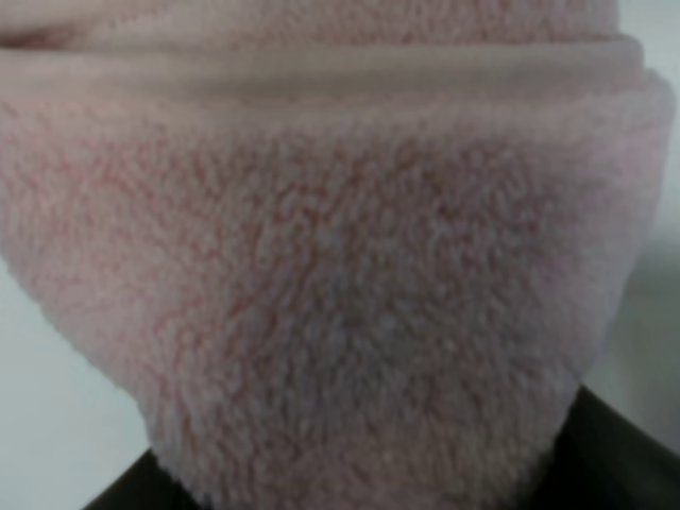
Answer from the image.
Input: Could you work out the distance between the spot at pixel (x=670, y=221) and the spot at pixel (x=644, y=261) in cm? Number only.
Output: 1.2
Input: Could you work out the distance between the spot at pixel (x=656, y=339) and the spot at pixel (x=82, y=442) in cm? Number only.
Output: 21.9
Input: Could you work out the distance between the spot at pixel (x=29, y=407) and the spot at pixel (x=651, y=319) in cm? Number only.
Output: 24.6
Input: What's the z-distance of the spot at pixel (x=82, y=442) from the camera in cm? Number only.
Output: 26.6
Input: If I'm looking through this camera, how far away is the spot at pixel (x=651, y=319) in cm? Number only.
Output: 16.7
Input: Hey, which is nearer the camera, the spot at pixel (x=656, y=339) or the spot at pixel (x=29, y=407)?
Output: spot at pixel (x=656, y=339)
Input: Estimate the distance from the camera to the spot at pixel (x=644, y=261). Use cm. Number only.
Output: 16.9
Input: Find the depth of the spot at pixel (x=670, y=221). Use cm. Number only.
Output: 16.6
